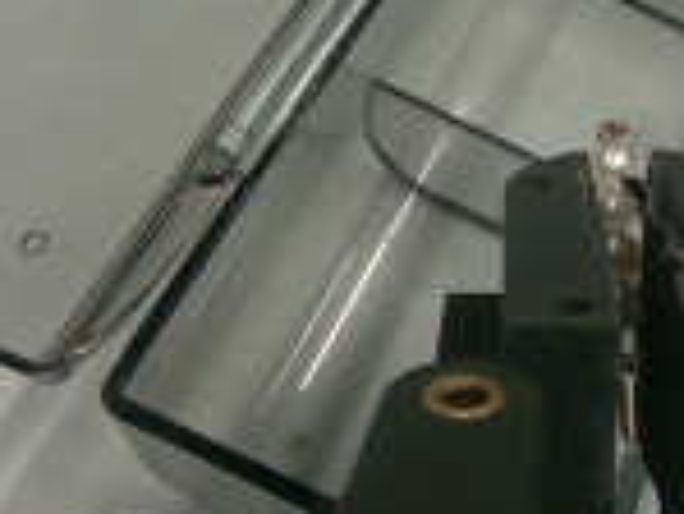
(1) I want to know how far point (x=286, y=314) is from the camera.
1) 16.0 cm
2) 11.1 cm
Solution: 1
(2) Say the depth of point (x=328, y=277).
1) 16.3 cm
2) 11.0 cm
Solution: 1
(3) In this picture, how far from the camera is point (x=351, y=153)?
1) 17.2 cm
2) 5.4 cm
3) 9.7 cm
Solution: 1
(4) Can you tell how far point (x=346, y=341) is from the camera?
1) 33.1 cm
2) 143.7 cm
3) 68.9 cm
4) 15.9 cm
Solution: 4
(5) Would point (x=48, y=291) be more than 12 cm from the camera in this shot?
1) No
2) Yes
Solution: 2
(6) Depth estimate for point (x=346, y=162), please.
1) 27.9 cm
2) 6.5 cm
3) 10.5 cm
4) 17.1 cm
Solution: 4
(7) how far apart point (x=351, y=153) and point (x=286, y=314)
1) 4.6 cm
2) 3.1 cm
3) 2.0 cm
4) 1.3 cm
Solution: 2
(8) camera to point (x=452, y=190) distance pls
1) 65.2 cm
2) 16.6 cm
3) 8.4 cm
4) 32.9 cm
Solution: 2
